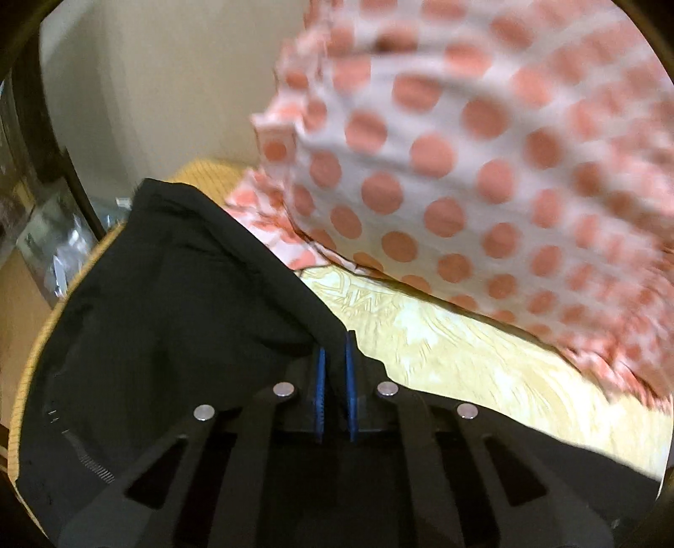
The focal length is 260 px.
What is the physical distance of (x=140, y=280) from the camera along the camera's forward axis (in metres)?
0.17

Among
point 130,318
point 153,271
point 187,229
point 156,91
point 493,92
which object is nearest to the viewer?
point 493,92

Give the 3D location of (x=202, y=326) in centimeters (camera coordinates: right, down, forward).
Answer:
(-9.0, 3.3, 15.5)

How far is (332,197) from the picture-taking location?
18.9 cm

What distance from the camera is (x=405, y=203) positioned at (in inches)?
6.53

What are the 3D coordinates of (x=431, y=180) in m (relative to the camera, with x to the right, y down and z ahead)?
(0.061, -0.062, 0.150)

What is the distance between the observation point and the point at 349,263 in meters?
0.23

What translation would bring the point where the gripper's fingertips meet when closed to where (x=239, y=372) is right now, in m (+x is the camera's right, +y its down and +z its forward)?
(-0.058, 0.024, 0.011)

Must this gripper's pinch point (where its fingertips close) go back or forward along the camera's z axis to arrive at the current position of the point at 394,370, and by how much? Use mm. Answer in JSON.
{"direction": "forward", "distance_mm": 50}

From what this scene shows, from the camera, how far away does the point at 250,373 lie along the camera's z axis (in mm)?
142

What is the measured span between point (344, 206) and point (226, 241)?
0.310ft

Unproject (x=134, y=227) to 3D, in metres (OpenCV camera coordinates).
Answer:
(-0.197, -0.047, 0.193)

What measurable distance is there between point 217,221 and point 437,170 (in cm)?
16.8

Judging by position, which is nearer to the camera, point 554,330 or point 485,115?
point 485,115

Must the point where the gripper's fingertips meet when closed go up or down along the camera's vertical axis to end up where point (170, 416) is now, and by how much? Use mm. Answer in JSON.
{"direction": "down", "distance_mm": 52}

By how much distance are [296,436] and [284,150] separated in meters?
0.24

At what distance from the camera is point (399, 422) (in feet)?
0.20

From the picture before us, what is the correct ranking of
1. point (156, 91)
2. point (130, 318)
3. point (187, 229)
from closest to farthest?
point (130, 318), point (187, 229), point (156, 91)

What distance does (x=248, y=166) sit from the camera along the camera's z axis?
12.52 inches

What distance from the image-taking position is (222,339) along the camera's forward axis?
0.500 ft

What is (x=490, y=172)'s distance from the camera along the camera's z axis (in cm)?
13.4

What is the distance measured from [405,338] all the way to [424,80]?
186 millimetres

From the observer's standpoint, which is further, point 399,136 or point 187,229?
point 187,229

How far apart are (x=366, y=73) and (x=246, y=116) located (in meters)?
0.24

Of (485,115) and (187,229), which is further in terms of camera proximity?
(187,229)

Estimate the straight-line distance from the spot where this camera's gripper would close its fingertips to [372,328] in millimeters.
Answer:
74

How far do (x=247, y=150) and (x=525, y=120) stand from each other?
1.156ft
